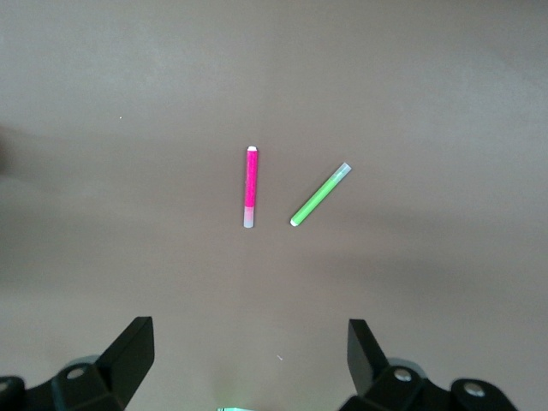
TCP approach offset of the lime green pen near x=324, y=190 - 0.375 meters
the lime green pen near x=324, y=190 L-R distance from jaws - 0.091 meters to the right
Cam-frame fingertip up/down to face the lime green pen near x=324, y=190 - up
